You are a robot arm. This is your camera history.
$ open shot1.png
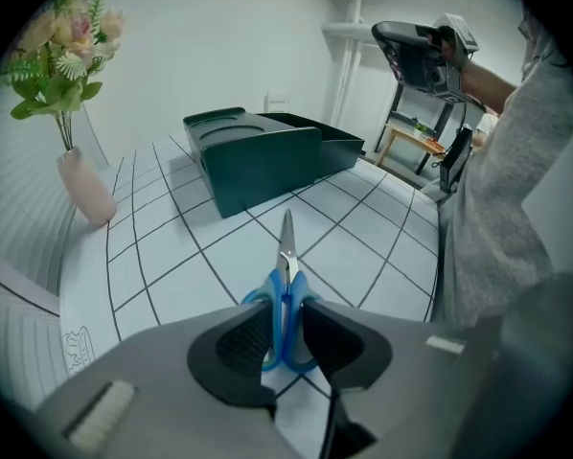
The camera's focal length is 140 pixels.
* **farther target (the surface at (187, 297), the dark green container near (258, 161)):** The dark green container near (258, 161).
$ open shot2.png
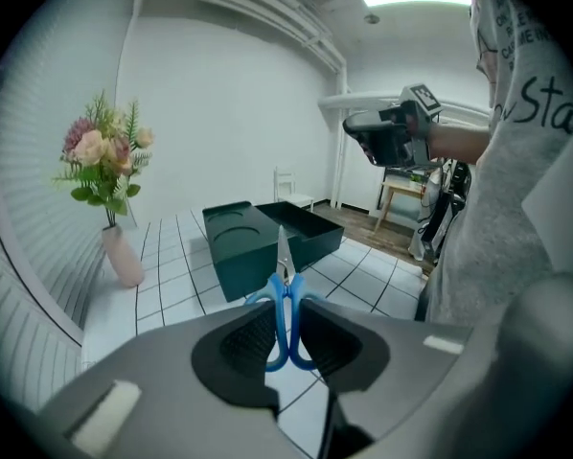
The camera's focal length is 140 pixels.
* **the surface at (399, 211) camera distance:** 241.1 cm.
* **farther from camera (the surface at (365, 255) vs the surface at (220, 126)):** The surface at (220, 126).
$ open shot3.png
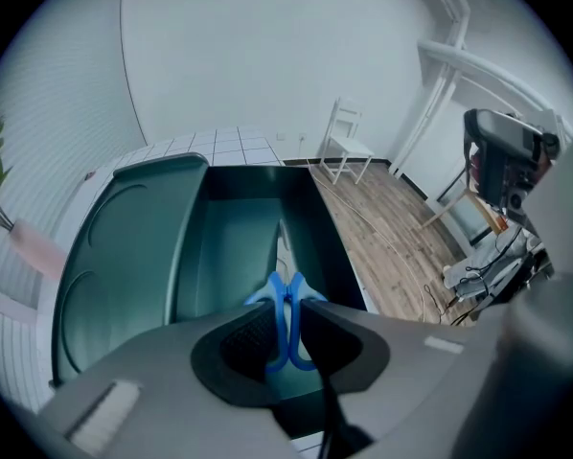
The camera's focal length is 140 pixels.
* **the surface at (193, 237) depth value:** 12.0 cm.
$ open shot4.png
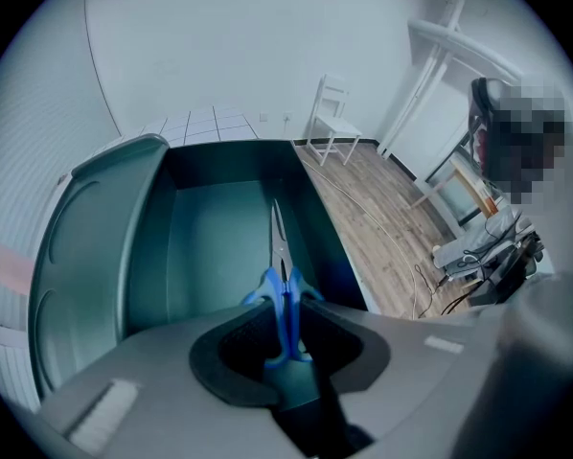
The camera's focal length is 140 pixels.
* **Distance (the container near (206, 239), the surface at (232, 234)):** 2.6 cm.
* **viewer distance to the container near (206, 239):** 12.9 cm.
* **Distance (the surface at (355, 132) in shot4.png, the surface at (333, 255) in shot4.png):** 166.3 cm.
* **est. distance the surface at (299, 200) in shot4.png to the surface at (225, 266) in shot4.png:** 9.3 cm.
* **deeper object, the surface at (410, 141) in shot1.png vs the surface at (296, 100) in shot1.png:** The surface at (296, 100) in shot1.png.
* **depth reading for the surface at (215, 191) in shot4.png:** 15.6 cm.
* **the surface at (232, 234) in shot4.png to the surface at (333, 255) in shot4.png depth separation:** 2.1 cm.
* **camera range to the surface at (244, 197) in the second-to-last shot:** 19.9 cm.
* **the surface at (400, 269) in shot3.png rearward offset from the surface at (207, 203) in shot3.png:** 89.7 cm.
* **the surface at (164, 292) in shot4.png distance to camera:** 9.5 cm.
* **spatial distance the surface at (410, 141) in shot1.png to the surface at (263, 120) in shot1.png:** 230.7 cm.
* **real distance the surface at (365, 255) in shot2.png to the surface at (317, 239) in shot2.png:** 13.9 cm.
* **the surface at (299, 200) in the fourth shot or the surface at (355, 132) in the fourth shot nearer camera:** The surface at (299, 200) in the fourth shot.
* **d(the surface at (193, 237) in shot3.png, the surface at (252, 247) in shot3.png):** 6.4 cm.
